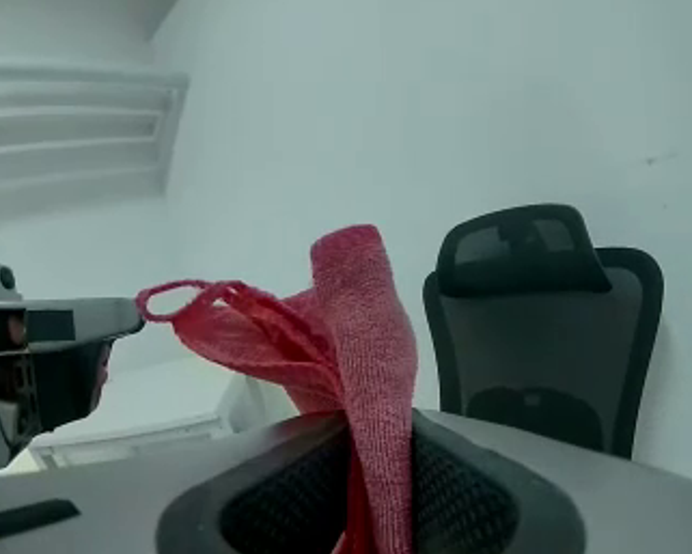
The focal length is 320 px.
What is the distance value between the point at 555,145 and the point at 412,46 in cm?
45.1

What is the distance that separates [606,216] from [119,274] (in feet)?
6.745

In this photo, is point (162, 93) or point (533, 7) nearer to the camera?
point (533, 7)

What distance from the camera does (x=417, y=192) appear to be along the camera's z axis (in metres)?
0.834

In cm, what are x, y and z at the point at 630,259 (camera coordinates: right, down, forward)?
(51.7, -2.2, 46.5)

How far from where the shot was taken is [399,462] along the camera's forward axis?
8.8cm

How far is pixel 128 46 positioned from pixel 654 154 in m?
2.441

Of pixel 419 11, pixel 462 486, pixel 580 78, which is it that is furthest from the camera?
pixel 419 11

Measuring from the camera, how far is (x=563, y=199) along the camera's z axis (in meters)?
0.612

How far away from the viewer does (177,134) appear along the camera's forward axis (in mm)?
1515

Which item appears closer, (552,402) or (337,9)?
(552,402)

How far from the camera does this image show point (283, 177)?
112.2 cm

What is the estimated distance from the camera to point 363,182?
0.928m

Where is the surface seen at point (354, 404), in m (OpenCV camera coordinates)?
(0.002, 0.035, 0.088)

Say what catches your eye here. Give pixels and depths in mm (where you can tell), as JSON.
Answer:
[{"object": "chair", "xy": [542, 317], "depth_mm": 601}, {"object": "cloth", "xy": [346, 374]}]

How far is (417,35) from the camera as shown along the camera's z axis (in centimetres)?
70.2

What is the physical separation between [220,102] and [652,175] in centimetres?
150.3

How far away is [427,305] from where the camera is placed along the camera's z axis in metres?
0.819
